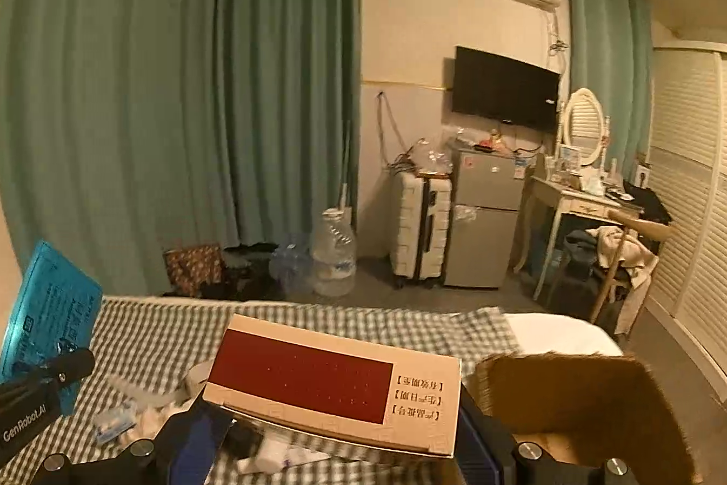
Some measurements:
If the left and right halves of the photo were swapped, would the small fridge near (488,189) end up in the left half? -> Yes.
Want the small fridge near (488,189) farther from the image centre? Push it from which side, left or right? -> Left.
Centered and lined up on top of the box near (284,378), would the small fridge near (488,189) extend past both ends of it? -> Yes.
